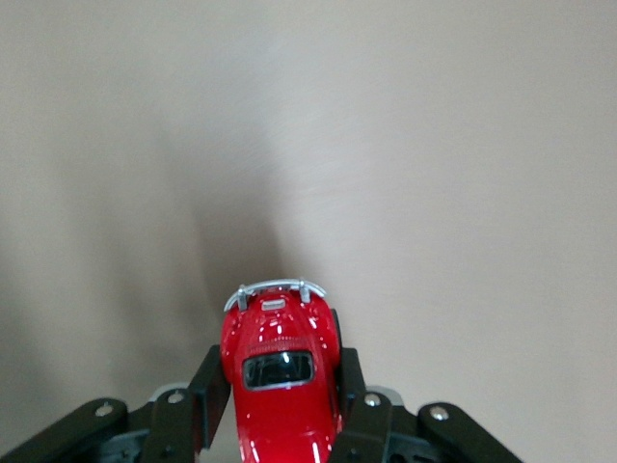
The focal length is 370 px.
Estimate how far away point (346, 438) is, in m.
0.09
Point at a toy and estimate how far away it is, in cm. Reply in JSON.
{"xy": [281, 370], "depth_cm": 12.8}
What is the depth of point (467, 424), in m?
0.10
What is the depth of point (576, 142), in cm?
24.7
